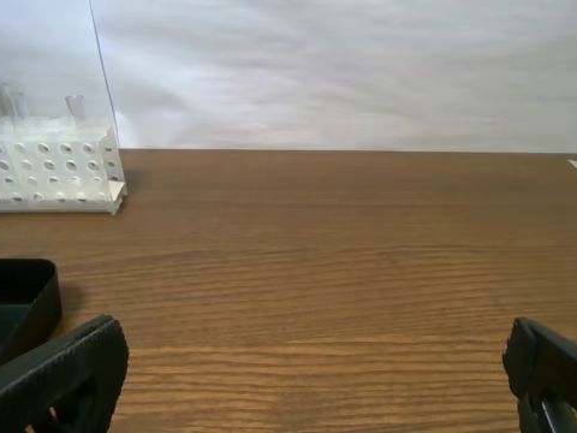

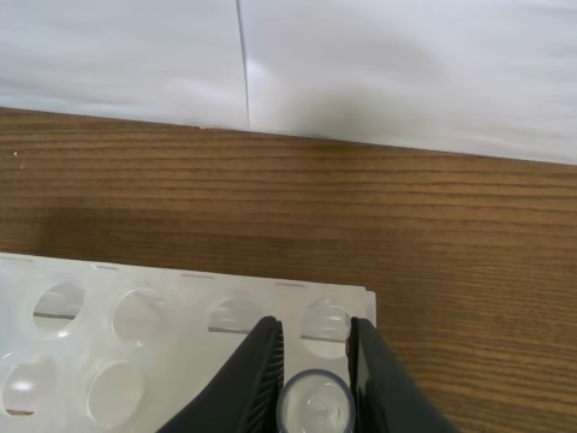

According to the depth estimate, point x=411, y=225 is 25.0 cm from the camera.
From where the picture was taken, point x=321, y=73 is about 23.0 cm away.
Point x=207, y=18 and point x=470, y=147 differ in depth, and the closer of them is point x=207, y=18.
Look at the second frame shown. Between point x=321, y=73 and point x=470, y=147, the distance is 12.2 cm.
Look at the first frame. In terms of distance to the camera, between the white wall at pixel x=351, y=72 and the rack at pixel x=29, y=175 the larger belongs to the white wall.
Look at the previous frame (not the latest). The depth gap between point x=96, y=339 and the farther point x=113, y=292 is 26.6 cm.
